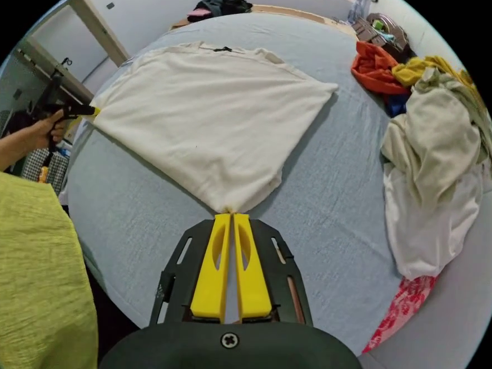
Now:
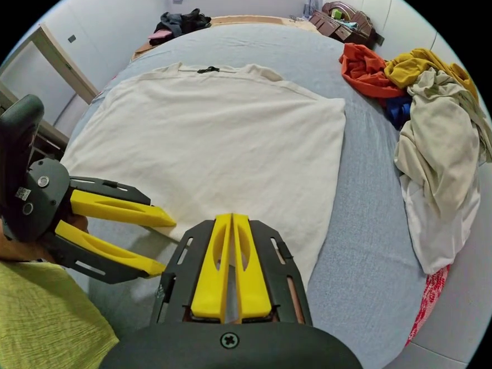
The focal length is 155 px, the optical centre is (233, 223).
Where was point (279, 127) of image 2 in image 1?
[262, 97]
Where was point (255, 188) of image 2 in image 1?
[225, 137]
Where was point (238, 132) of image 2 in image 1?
[227, 97]
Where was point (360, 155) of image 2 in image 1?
[340, 131]
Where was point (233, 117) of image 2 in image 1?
[227, 86]
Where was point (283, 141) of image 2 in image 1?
[261, 107]
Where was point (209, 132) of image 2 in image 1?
[205, 95]
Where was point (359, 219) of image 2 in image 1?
[322, 183]
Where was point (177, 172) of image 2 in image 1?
[172, 121]
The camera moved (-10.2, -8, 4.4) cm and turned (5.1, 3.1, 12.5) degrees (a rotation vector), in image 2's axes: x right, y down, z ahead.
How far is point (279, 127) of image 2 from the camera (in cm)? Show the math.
In image 1: (262, 97)
Lens distortion: too large to triangulate
Estimated depth ≈ 27.1 cm
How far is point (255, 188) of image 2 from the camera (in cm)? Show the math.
In image 1: (225, 137)
Lens distortion: too large to triangulate
Estimated depth ≈ 25.2 cm
